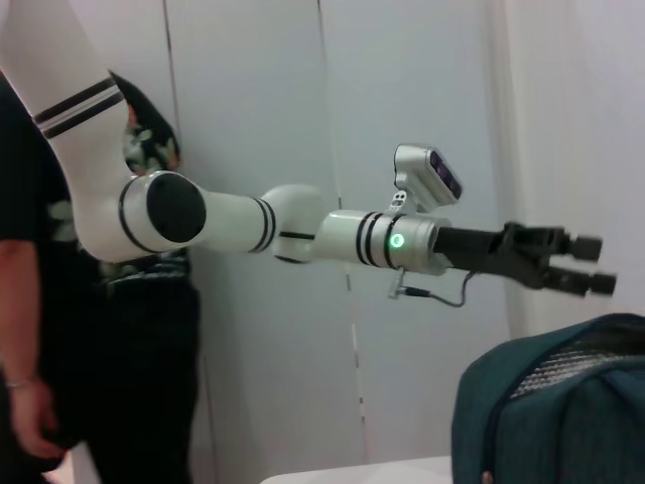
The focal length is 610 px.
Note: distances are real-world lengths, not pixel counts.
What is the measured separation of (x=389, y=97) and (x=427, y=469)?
96.3 centimetres

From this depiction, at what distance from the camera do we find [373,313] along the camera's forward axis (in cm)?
154.8

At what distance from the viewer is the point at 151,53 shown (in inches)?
61.47

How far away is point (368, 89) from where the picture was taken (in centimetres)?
149.6

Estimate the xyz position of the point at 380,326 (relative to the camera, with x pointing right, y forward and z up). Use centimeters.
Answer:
(13.0, 154.8, -20.9)

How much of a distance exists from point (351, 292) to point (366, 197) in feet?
0.81

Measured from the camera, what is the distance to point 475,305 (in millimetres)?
1513

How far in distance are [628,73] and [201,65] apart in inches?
40.94

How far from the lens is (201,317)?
1.53 meters

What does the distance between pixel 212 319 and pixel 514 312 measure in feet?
2.51

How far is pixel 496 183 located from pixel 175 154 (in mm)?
790

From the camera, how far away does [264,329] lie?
157.4cm

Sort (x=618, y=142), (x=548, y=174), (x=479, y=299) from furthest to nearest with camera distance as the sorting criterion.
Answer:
(x=479, y=299)
(x=548, y=174)
(x=618, y=142)

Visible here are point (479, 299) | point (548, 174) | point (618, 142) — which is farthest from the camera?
point (479, 299)

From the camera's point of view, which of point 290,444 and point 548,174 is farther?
point 290,444

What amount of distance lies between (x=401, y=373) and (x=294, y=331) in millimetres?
292

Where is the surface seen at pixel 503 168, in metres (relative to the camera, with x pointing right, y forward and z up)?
(0.415, 1.461, 0.179)

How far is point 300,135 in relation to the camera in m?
1.53

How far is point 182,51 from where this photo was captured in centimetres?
155.4

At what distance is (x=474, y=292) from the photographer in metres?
1.51

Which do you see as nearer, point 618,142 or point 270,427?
point 618,142

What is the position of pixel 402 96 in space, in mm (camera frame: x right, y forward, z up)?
(177, 1480, 357)

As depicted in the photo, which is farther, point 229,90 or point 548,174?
point 229,90
